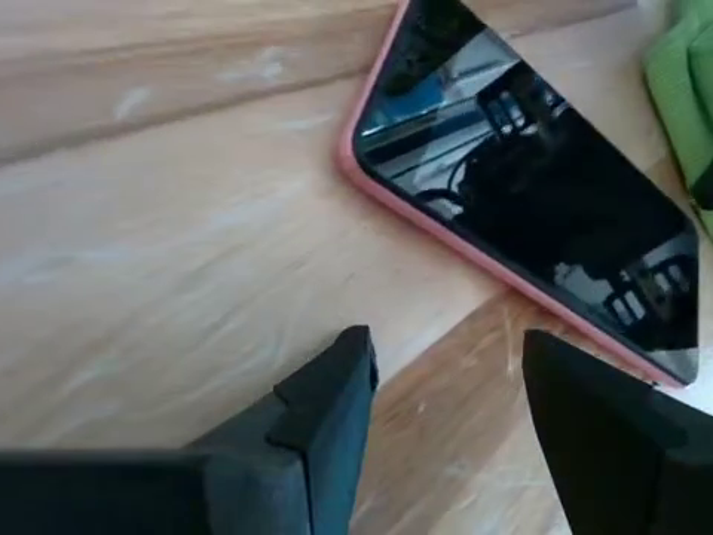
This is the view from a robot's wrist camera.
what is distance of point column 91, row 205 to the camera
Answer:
8.8cm
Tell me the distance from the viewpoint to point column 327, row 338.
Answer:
10.3cm
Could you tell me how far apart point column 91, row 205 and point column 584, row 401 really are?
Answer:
8.9cm
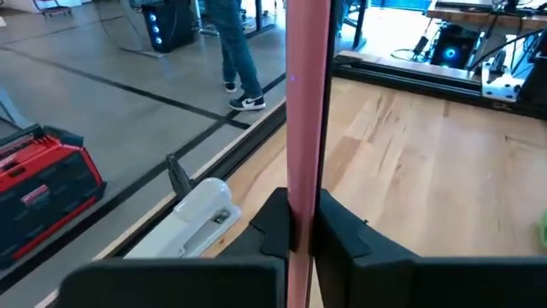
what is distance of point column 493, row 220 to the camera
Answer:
30.4cm
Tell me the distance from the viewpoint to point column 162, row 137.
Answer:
193.4cm
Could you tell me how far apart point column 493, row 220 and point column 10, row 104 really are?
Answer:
281.9cm
